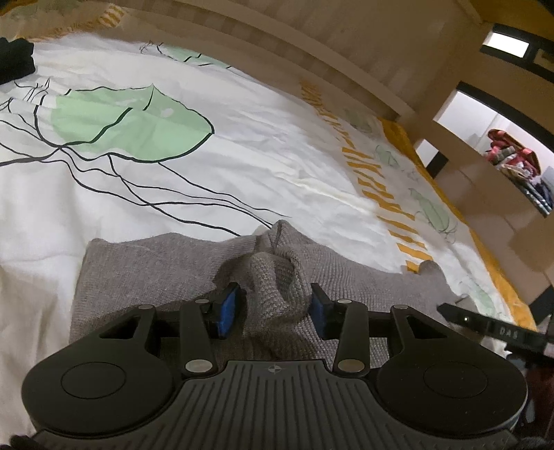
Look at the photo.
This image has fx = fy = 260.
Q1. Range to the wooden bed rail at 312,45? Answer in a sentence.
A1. The camera is 83.7 cm from the wooden bed rail at 312,45.

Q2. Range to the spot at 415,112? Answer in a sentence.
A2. The camera is 104.3 cm from the spot at 415,112.

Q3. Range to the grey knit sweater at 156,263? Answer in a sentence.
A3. The camera is 11.6 cm from the grey knit sweater at 156,263.

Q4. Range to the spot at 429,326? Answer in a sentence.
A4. The camera is 7.6 cm from the spot at 429,326.

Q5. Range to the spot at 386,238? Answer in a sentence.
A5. The camera is 32.4 cm from the spot at 386,238.

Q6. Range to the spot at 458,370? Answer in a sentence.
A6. The camera is 5.0 cm from the spot at 458,370.

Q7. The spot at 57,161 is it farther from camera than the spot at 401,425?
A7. yes

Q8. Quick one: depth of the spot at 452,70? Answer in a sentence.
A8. The camera is 83.9 cm from the spot at 452,70.

